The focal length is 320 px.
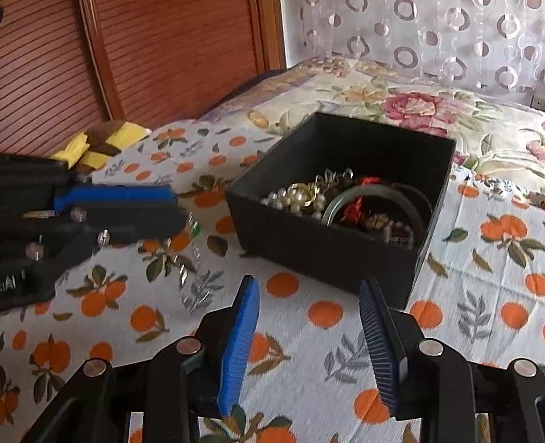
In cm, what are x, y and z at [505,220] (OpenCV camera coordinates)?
(19.0, 0.1, 21.4)

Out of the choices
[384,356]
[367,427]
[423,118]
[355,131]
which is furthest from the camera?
[423,118]

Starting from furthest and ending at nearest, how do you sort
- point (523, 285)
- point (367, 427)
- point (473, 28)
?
point (473, 28) > point (523, 285) > point (367, 427)

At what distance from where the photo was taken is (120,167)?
376 millimetres

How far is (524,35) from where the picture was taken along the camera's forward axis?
1139mm

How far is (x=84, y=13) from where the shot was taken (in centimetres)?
61.1

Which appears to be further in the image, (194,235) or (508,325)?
(194,235)

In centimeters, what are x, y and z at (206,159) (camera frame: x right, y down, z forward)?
(-7.5, -6.8, 35.2)

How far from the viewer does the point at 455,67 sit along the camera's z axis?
1.546 metres

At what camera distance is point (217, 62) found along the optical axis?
108.2cm

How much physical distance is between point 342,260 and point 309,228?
0.027m

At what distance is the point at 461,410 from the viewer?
5.0cm

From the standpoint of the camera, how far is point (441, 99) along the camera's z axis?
0.978 metres

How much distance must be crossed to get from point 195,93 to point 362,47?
1.345 metres

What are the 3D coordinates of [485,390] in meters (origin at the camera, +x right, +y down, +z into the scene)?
(0.052, 0.044, 0.059)

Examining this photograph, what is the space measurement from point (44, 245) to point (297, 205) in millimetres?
169

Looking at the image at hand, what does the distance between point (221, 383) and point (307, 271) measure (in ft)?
0.466

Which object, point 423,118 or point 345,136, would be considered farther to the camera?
point 423,118

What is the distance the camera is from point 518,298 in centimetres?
16.4

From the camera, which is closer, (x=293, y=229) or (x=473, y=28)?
(x=293, y=229)

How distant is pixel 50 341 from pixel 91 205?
168mm

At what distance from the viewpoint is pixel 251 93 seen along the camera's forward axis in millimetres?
1040

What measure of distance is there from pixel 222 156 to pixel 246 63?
1031 millimetres
